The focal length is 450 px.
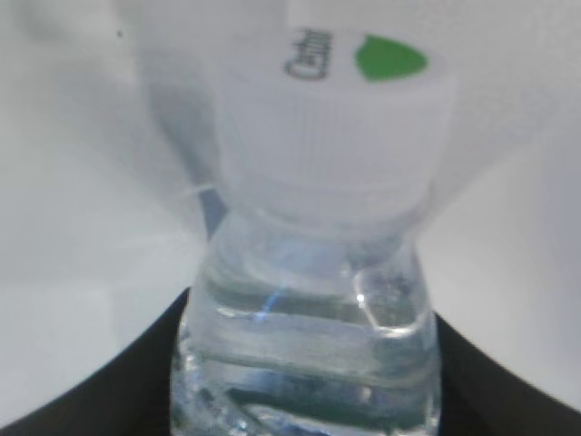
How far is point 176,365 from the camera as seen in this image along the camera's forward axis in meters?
0.086

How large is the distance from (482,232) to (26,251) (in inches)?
5.27

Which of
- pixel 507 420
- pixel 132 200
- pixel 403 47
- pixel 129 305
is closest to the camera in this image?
pixel 507 420

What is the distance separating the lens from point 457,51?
3.88 inches

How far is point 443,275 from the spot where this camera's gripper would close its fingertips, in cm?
4.7

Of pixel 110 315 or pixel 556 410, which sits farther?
pixel 110 315

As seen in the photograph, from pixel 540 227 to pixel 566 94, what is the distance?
3.8 cm

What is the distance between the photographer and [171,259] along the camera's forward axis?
0.136 meters

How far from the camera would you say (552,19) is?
94mm

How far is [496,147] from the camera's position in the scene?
4.37 inches

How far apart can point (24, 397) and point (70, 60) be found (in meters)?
0.143

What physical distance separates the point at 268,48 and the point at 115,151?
0.049 m

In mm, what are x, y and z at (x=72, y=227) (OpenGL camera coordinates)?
(-64, -7, -131)

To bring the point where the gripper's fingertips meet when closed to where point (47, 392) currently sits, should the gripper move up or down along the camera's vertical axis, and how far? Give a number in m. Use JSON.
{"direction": "down", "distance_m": 0.042}

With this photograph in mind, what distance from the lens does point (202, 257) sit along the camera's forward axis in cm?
13.1

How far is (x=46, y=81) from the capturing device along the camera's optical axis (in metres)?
0.107

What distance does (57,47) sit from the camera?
10.2cm

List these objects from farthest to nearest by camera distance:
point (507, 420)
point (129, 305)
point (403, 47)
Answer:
point (129, 305) → point (403, 47) → point (507, 420)

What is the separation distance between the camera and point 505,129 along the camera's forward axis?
4.26 inches

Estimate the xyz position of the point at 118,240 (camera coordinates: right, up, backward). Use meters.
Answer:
(-0.051, -0.011, -0.133)

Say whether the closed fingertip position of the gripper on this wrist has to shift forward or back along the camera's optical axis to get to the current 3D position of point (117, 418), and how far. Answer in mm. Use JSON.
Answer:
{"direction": "back", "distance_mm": 56}

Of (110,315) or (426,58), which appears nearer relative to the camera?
(426,58)

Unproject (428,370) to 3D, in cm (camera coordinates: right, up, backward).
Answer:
(2.7, -3.3, -8.9)

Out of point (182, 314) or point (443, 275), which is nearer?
point (182, 314)

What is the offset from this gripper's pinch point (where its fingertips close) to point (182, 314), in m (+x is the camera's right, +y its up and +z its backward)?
(-0.026, 0.007, 0.020)

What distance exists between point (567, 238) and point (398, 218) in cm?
4.9

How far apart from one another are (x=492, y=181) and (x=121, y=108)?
9.5 cm
